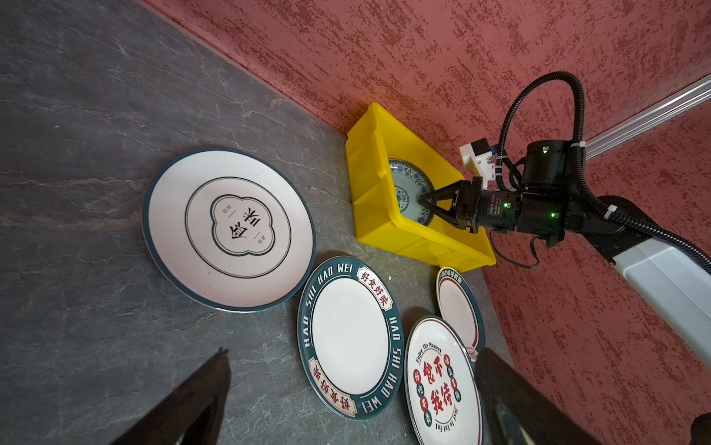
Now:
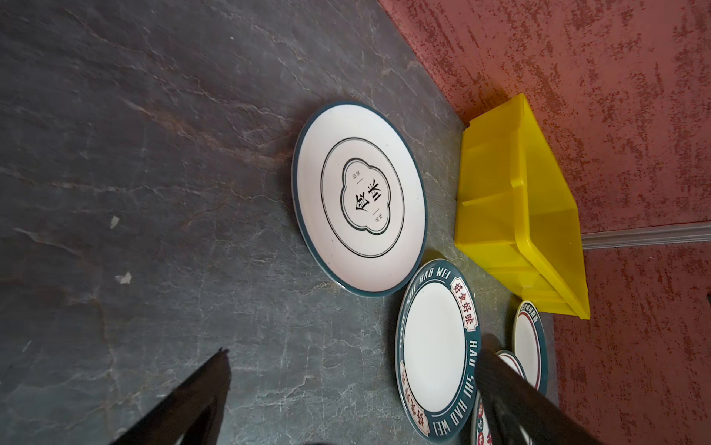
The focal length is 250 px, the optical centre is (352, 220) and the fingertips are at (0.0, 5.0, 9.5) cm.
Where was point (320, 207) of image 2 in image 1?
[189, 247]
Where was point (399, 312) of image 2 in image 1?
[297, 316]
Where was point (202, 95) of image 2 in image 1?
[28, 184]
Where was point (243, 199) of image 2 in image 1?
[95, 264]
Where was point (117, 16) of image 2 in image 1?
out of view
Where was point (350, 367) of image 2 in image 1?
[257, 381]
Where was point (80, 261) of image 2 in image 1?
out of view
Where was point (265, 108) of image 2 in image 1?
[108, 177]
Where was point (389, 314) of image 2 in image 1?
[293, 320]
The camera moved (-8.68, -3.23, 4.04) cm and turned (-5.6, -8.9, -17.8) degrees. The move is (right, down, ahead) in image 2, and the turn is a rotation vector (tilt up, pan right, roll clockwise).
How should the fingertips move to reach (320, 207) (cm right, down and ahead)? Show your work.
In image 1: (189, 247)
Lens distortion: small
Corrected for the turn = (189, 247) rotated by (5.6, 8.9, 17.8) degrees = (242, 180)
Parallax in x = 242 - 320 = -78 px
Pixels from centre = 242 - 352 = -110 px
Depth = (focal length · move right - pixels from centre · move ahead) / parallax = (250 · (-8.68) - (-110) · 4.04) / (-78) = (-2170 - (-444.4)) / (-78) = -1725.6 / (-78) = 22.1 cm
Right of the camera = (x - centre x) · depth / focal length = (320 - 352) · 22.1 / 250 = -2.8 cm
Down from the camera = (y - centre y) · depth / focal length = (207 - 220) · 22.1 / 250 = -1.1 cm
From the fingertips = (right, down, depth) - fingertips = (-2.8, -1.1, 22.1) - (0.0, 5.0, 9.5) = (-2.8, -6.1, 12.6) cm
Between the fingers? no
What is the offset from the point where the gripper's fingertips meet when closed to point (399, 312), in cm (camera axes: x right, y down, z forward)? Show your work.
In image 1: (297, 316)
Lens distortion: small
Corrected for the turn = (297, 316) rotated by (5.6, 8.9, 17.8) degrees = (316, 273)
Parallax in x = 316 - 399 = -83 px
Pixels from centre = 316 - 352 = -36 px
Depth = (focal length · move right - pixels from centre · move ahead) / parallax = (250 · (-8.68) - (-36) · 4.04) / (-83) = (-2170 - (-145.44)) / (-83) = -2024.56 / (-83) = 24.4 cm
Right of the camera ≈ 4.5 cm
Down from the camera ≈ 8.4 cm
From the fingertips = (right, down, depth) - fingertips = (4.5, 8.4, 24.4) - (0.0, 5.0, 9.5) = (4.5, 3.4, 14.9) cm
Between the fingers? no
